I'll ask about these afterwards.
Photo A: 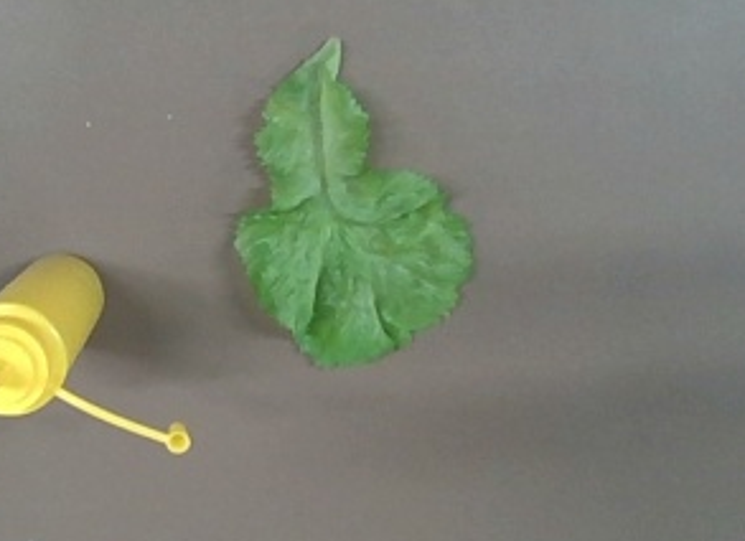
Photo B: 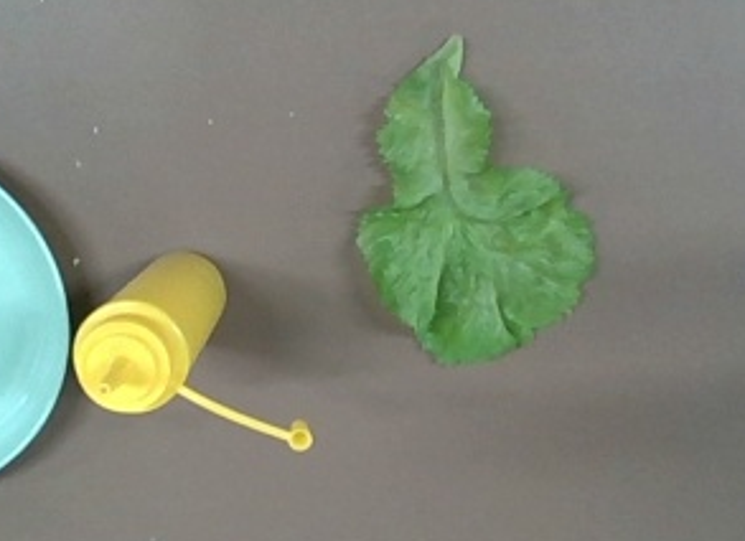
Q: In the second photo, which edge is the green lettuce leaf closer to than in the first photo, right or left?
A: Right.
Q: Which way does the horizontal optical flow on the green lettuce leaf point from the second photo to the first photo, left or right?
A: Left.
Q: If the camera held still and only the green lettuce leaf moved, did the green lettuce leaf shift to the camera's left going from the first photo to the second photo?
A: No.
